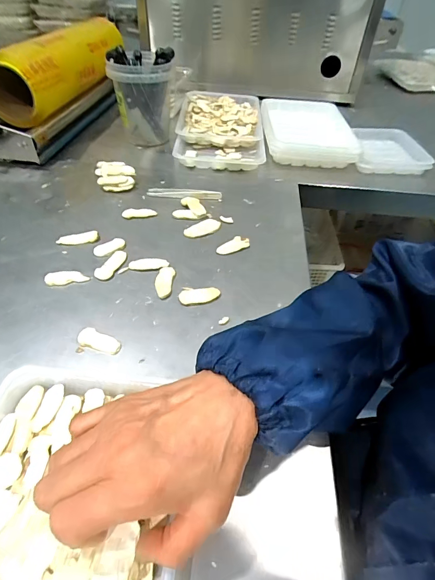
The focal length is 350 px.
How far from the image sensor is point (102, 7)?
893 millimetres

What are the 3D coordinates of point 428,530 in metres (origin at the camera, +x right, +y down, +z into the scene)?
(0.111, 0.126, 0.182)

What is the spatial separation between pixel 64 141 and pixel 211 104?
11.78 inches

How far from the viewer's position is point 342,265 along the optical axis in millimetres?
1097

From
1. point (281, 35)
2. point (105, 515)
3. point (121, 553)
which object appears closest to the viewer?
point (105, 515)

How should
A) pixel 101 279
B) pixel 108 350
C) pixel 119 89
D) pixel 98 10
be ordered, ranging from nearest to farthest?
pixel 108 350 < pixel 101 279 < pixel 119 89 < pixel 98 10

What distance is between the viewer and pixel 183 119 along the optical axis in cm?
67.6

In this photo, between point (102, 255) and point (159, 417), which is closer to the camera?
point (159, 417)

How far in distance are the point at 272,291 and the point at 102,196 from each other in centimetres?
29.7

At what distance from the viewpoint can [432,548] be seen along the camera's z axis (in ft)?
0.574

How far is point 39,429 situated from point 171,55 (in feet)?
1.953

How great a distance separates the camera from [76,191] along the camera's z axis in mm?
527

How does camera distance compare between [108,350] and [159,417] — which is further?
[108,350]

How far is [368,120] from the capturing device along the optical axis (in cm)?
91.9

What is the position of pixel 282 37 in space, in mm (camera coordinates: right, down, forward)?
(150, -580, 795)

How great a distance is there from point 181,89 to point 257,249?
611 mm

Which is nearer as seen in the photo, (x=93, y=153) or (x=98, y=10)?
(x=93, y=153)

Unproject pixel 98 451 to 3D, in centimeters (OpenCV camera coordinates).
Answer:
(-6.7, 9.0, 19.3)

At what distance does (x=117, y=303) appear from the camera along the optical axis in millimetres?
379

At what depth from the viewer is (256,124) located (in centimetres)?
65.6

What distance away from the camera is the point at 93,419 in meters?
0.219

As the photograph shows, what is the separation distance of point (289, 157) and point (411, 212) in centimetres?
23.7

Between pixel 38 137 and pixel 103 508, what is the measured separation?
2.008 feet
